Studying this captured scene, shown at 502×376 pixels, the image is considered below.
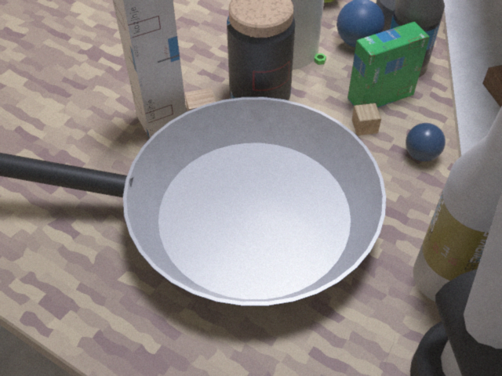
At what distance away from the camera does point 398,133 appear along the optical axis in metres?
0.678

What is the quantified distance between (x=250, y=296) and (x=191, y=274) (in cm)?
5.8

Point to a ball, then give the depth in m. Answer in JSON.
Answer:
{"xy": [359, 21], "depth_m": 0.723}

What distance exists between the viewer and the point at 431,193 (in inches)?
24.68

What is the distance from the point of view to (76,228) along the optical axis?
603 millimetres

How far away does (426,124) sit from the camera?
634mm

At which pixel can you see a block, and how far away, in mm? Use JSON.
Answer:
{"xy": [366, 119], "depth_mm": 658}

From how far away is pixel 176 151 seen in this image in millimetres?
635

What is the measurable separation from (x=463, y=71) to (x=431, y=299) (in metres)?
0.303

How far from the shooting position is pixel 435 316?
1.786 ft

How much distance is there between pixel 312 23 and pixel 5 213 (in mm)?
384

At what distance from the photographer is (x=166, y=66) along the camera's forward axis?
2.002ft

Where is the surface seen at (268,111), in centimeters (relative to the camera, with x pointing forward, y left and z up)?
(65.1, -1.8, 8.0)

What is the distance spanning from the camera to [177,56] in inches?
23.88

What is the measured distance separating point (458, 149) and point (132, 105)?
360 mm

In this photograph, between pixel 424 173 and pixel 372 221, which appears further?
pixel 424 173

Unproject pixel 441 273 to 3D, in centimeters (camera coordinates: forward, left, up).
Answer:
(52.0, -15.9, -7.1)

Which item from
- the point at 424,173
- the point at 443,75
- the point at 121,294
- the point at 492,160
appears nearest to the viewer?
the point at 492,160

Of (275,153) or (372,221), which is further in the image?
(275,153)
